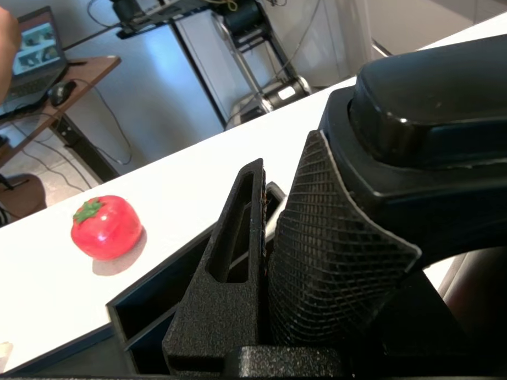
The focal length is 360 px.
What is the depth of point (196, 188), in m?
0.474
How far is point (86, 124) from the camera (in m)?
1.461
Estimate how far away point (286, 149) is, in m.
0.471
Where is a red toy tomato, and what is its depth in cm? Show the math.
Location: (105, 228)
Edges: (82, 251), (129, 204)
Size in pixels = sqrt((129 - 82)^2 + (251 - 204)^2) = 66 px
True size ≈ 7.3 cm
Distance = focal length * true size / size in pixels = 360 * 7.3 / 66 = 39.8 cm
